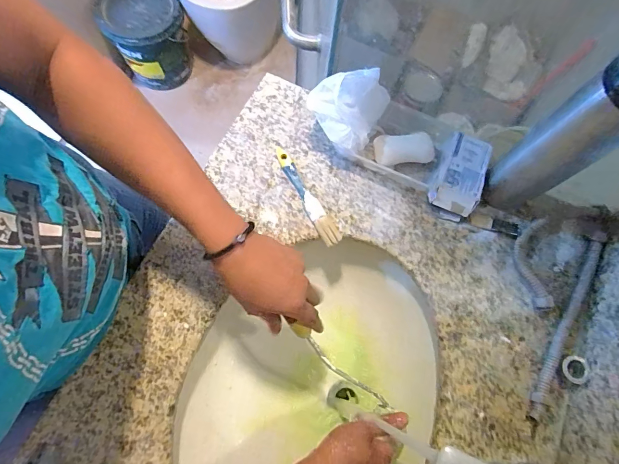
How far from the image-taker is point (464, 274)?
20.38 inches

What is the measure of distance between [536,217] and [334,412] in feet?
1.429

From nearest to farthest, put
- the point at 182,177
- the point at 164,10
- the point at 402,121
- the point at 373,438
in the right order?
the point at 182,177 < the point at 373,438 < the point at 402,121 < the point at 164,10

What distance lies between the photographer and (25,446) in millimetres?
422

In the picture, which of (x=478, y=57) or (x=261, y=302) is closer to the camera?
(x=261, y=302)

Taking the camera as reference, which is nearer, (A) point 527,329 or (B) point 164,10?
(A) point 527,329

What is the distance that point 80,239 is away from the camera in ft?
1.042

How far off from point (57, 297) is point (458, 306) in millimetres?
465

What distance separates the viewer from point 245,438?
54.0 centimetres

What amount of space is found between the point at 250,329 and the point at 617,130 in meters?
0.522

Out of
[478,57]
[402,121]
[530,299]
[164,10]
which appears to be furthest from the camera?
[478,57]

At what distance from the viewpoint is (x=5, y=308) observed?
0.773ft

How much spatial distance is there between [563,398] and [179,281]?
1.737ft

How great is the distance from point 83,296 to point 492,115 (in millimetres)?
1575

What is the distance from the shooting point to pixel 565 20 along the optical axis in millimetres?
1309

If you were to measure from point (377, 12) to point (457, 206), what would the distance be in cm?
139.0

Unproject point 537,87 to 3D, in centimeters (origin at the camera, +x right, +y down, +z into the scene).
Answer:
(95.3, -60.5, 150.5)

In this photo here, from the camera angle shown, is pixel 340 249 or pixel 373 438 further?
pixel 340 249

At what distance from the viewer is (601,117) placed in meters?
0.360

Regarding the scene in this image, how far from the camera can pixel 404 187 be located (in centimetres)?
55.9

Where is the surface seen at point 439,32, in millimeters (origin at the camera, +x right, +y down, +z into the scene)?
(547, -843, 1518)

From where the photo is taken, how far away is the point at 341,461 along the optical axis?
16.85 inches

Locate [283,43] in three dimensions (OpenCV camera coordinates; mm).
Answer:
(-113, -812, 1550)
